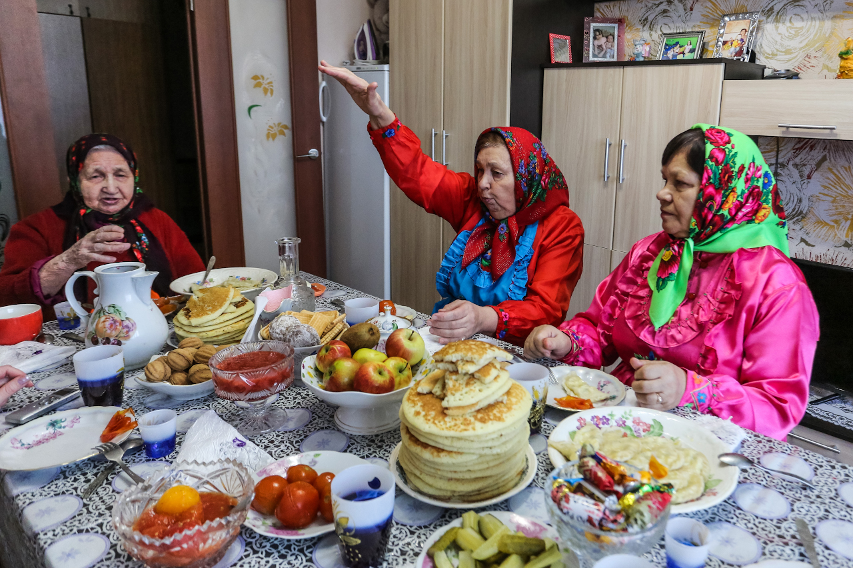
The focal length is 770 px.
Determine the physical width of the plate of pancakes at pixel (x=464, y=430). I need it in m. approximately 0.178 m
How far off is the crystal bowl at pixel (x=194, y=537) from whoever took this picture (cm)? approximately 93.1 cm
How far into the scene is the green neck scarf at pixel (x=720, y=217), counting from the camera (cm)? approximately 149.5 cm
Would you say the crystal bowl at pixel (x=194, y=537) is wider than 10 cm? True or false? true
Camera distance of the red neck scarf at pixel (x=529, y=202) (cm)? approximately 205.2 cm
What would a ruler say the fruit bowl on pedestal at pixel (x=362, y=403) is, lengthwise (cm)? approximately 16.4 cm
